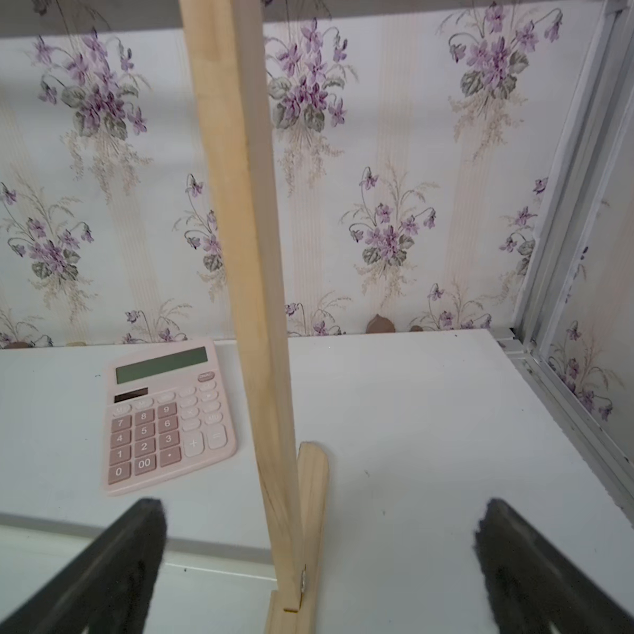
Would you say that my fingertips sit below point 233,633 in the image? Nope.
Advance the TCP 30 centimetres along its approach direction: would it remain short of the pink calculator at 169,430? Nope.
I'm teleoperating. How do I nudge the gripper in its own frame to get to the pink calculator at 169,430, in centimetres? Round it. left 14 / down 16 / forward 20
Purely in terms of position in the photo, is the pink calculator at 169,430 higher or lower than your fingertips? Higher.
